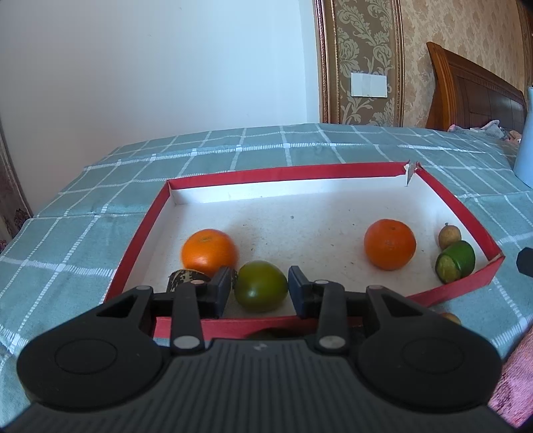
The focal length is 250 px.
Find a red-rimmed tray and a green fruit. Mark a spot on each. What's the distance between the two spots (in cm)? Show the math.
Red-rimmed tray: at (460, 207), depth ≈ 19.8 cm
Green fruit: at (261, 290), depth ≈ 14.7 cm
Gap across the image ≈ 21.6 cm
Depth gap = 19.8 - 14.7 = 5.1 cm
Total distance = √(gap across the image² + depth gap²) = √(21.6² + 5.1²) = 22.2 cm
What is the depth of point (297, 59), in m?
0.749
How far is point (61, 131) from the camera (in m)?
0.636
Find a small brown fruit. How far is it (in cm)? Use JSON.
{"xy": [450, 235], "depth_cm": 17.7}
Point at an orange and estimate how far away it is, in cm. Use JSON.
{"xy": [209, 250], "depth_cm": 17.3}
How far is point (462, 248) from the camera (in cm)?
14.7
